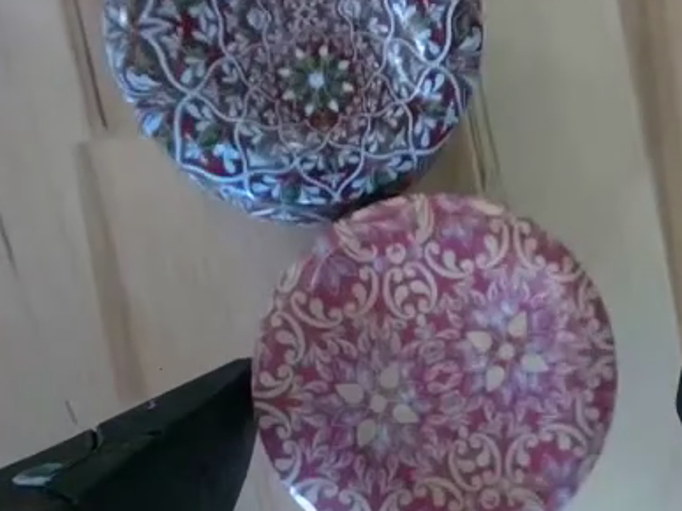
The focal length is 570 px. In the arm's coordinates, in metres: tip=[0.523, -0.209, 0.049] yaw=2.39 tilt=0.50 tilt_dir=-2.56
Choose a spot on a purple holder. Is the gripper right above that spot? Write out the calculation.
Purple holder: at (436, 377)
Where the gripper would land: (472, 397)
Gap right in the picture: about -0.009 m
Gap up in the picture: about 0.004 m
Picture right, in the arm's axes = (cos(yaw), sin(yaw)) = (cos(2.39), sin(2.39)) = (-0.731, 0.683)
Picture up, in the arm's axes = (-sin(yaw), cos(yaw)) = (-0.683, -0.731)
Move = gap right * picture right + gap up * picture up = -0.009 * (-0.731, 0.683) + 0.004 * (-0.683, -0.731) = (0.004, -0.009) m
Target = tip + move = (0.523, -0.209) + (0.004, -0.009) = (0.527, -0.218) m
Distance to move = sqrt(0.004^2 + (-0.009)^2) = 0.010 m
Lined up (within 0.02 m)? 0.010 < 0.02, so yes
